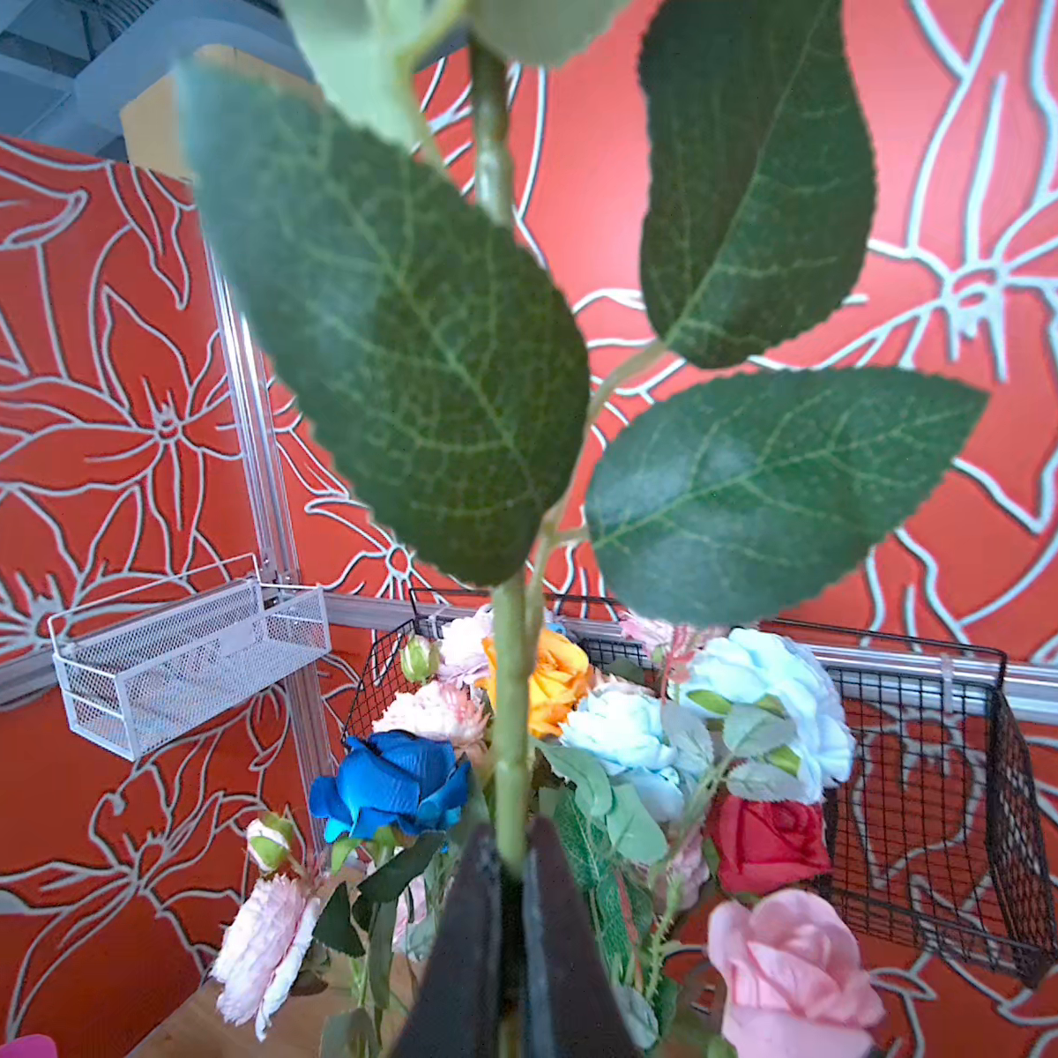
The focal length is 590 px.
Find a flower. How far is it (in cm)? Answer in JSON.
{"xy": [805, 1004], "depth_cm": 19.2}
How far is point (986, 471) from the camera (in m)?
0.423
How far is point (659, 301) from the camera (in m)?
0.084
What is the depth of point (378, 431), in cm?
6.3
